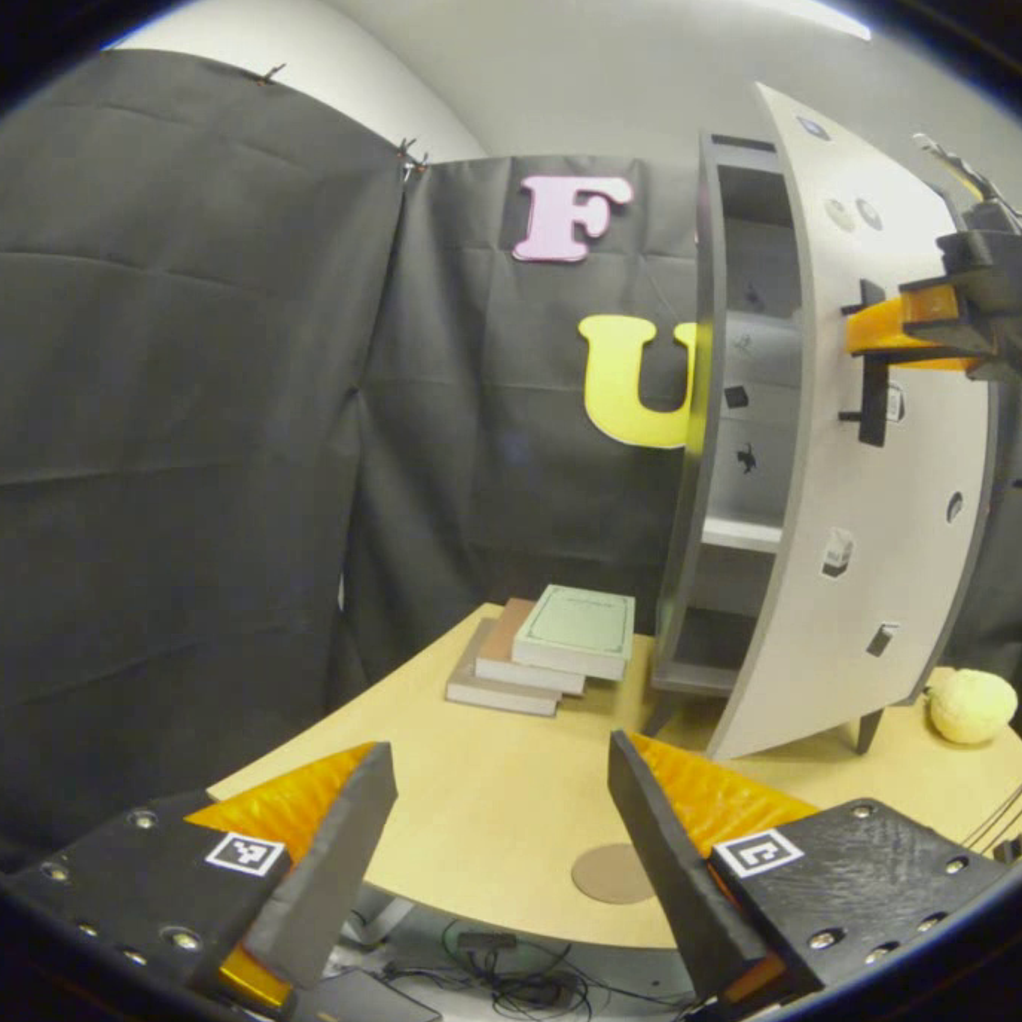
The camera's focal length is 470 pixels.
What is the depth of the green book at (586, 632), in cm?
72.2
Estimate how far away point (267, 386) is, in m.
0.831
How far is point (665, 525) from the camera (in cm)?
93.2
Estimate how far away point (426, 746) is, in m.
0.542
